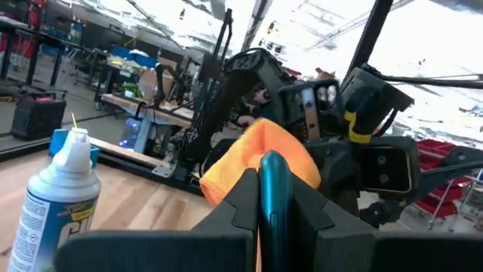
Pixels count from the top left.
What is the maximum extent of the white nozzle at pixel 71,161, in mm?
46 millimetres
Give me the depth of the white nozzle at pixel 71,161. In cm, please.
24.7 centimetres
